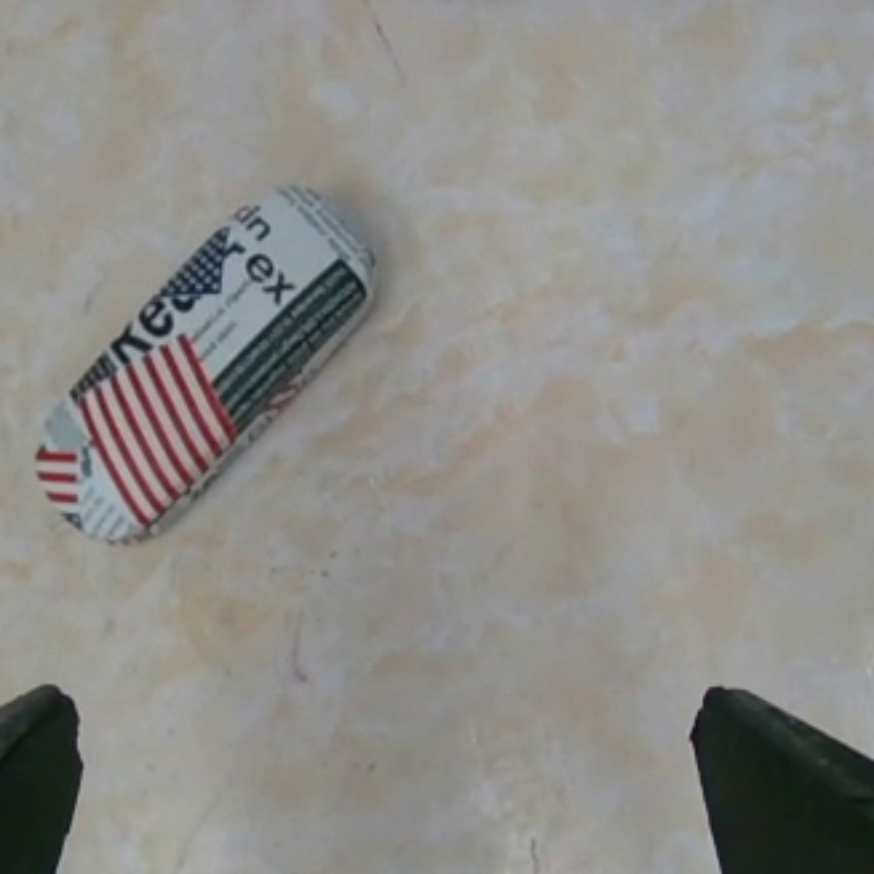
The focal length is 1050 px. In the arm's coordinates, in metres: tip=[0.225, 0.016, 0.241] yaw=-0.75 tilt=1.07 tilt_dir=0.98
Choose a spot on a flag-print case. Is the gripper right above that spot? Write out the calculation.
Flag-print case: pixel (273, 289)
Spot straight below the gripper: (586, 734)
Offset right in the picture: about -0.106 m
Offset up in the picture: about 0.162 m
Picture right, in the arm's axes = (cos(yaw), sin(yaw)) = (cos(-0.75), sin(-0.75)) = (0.732, -0.682)
Picture up, in the arm's axes = (-sin(yaw), cos(yaw)) = (0.682, 0.732)
Move = offset right * picture right + offset up * picture up = -0.106 * (0.732, -0.682) + 0.162 * (0.682, 0.732) = (0.033, 0.191) m
New position = tip + move = (0.225, 0.016) + (0.033, 0.191) = (0.258, 0.207) m
Distance to move = sqrt(0.033^2 + 0.191^2) = 0.194 m
Lined up (within 0.02 m)? 0.194 >= 0.02, so no
